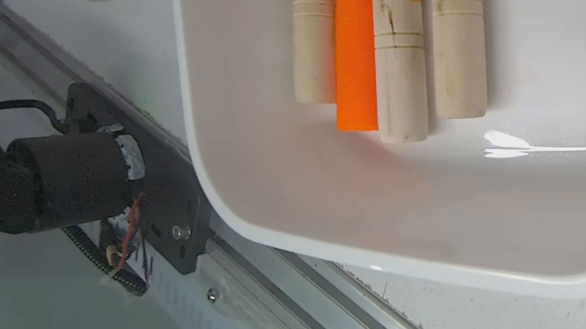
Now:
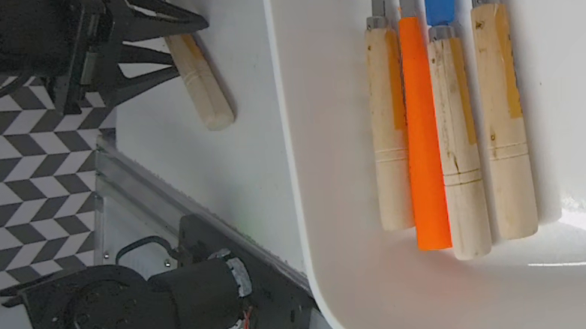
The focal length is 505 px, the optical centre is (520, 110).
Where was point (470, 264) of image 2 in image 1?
[398, 152]
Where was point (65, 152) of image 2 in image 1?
out of view
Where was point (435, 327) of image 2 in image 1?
[343, 216]
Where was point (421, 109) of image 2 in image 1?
out of view
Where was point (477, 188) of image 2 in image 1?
[416, 59]
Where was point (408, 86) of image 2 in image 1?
out of view
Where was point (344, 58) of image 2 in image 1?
out of view
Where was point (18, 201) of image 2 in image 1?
out of view
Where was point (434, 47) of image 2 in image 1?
out of view
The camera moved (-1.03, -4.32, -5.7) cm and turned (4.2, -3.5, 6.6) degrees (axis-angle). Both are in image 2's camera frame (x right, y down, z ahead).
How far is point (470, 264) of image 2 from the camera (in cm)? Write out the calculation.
Match in image 1: (398, 152)
Lens distortion: small, but non-square pixels can throw off triangulation
Depth ≈ 31.2 cm
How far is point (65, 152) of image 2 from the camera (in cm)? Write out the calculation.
Match in image 1: out of view, so can't triangulate
Depth ≈ 58.0 cm
